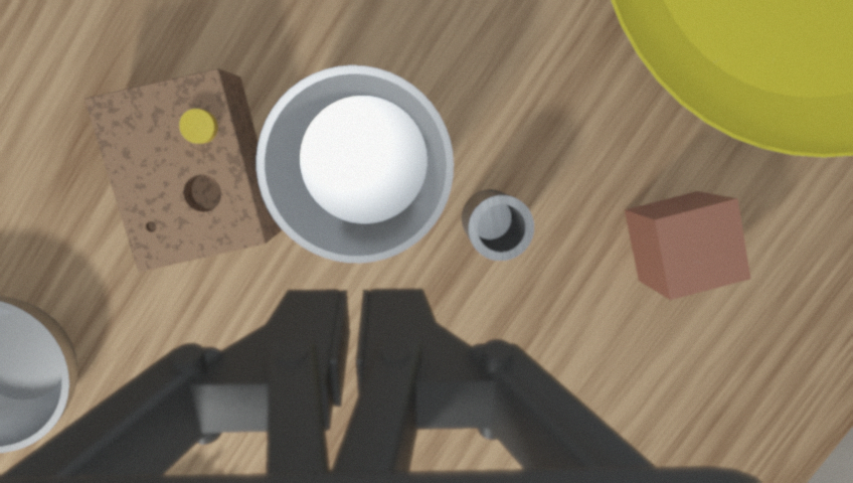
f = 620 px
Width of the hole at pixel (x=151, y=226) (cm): 0.5
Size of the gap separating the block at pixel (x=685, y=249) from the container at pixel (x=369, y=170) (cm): 10.5
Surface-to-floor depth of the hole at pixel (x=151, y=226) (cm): 0.4
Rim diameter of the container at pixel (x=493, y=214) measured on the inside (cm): 2.4
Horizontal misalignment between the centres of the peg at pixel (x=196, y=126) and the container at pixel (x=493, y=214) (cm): 14.8
